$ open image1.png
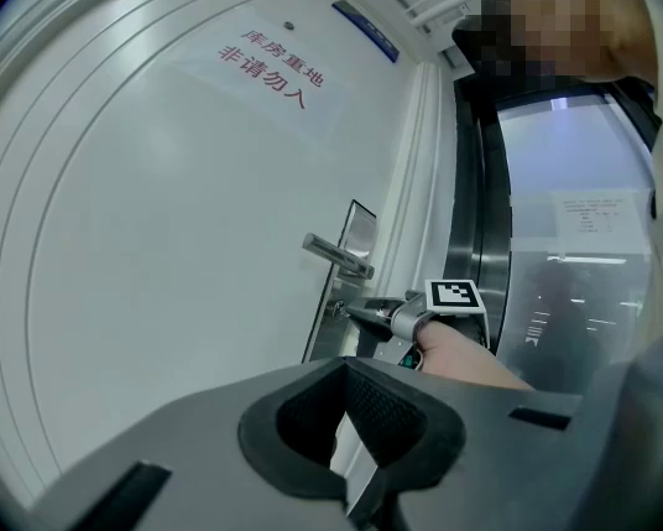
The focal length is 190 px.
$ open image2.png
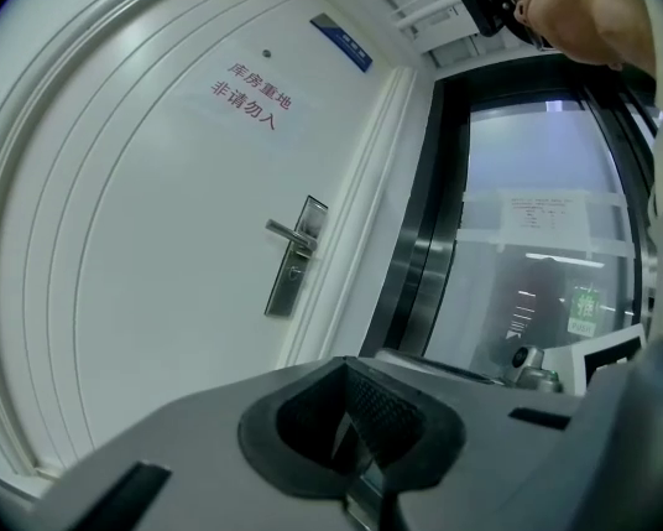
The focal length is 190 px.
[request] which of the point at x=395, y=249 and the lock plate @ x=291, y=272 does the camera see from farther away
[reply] the point at x=395, y=249
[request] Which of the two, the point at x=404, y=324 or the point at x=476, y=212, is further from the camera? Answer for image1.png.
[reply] the point at x=476, y=212
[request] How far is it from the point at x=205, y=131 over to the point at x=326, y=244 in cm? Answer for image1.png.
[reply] 23.2 cm
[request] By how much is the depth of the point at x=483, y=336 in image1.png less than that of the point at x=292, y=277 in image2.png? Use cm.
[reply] 30.4 cm
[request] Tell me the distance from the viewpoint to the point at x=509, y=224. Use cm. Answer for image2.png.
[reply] 49.4 cm
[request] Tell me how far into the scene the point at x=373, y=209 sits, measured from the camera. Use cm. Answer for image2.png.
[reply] 55.4 cm
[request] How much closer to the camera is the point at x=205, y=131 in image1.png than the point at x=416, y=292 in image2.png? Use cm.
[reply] 46.9 cm
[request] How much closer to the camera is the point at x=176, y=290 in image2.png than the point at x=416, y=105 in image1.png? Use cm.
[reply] 11.2 cm
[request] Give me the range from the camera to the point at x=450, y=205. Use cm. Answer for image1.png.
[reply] 54.5 cm
